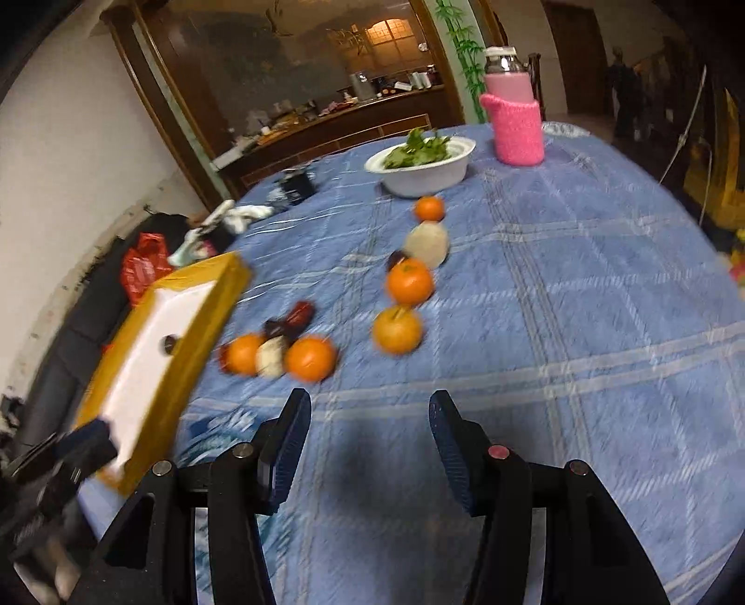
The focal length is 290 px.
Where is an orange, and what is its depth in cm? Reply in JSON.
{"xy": [311, 358], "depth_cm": 19.2}
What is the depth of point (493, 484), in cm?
6.1
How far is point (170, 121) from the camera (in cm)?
105.3
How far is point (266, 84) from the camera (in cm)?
100.7
